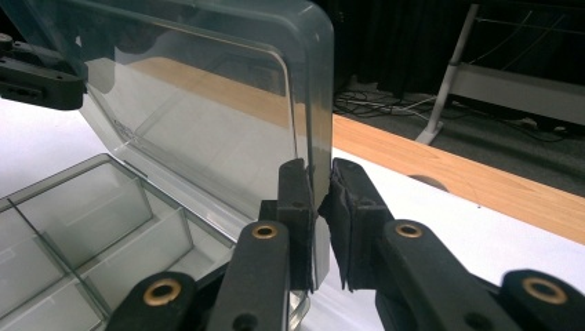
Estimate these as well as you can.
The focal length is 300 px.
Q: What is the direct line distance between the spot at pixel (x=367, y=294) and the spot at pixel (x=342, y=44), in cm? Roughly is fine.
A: 164 centimeters.
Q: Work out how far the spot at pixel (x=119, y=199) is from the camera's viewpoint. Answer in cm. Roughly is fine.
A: 21 centimeters.
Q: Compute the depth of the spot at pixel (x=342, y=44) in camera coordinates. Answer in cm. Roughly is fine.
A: 163 centimeters.
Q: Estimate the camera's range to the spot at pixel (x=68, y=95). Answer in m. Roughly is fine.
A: 0.19 meters.
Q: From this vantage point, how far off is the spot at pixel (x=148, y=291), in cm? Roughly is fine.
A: 5 centimeters.
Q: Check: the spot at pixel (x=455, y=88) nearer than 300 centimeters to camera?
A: Yes.
